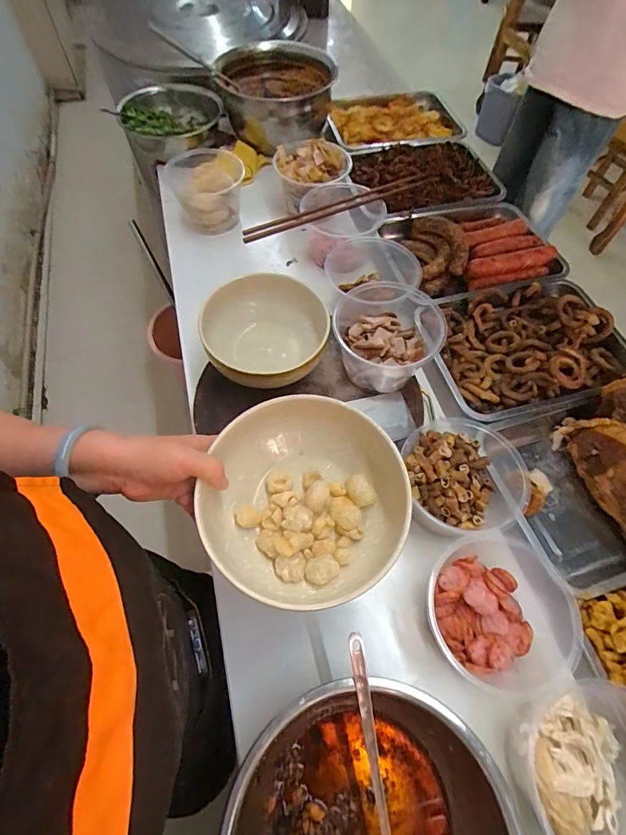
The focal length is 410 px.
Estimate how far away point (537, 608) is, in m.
0.443
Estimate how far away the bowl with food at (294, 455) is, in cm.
41.4
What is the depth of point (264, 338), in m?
0.613
